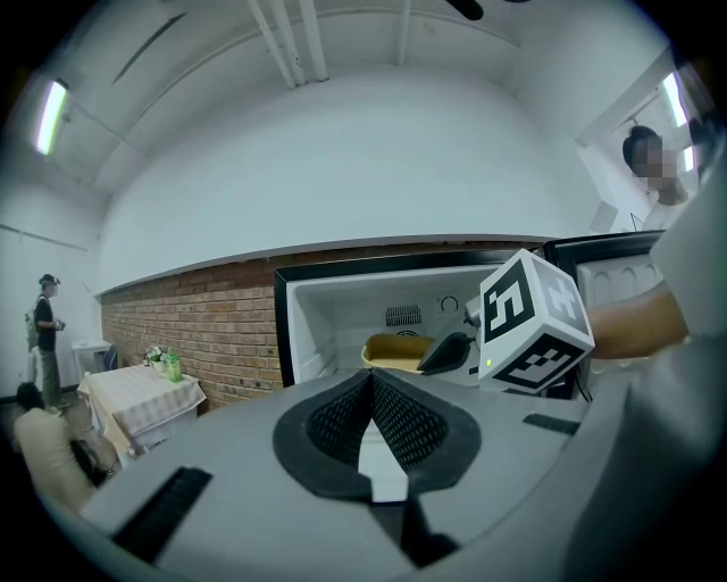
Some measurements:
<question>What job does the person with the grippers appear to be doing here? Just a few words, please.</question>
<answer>Handling a yellowish container with grippers</answer>
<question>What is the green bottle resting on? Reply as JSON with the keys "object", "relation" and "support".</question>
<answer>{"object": "green bottle", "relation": "on", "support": "table with a checked tablecloth"}</answer>
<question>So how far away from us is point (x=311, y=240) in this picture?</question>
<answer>approximately 68.4 cm</answer>
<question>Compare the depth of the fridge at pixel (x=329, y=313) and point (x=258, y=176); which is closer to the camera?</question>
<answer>the fridge at pixel (x=329, y=313)</answer>
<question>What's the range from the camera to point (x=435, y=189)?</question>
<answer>approximately 68.5 cm</answer>
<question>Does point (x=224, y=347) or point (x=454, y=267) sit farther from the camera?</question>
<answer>point (x=224, y=347)</answer>
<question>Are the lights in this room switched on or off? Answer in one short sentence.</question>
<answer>The lights are switched on.</answer>
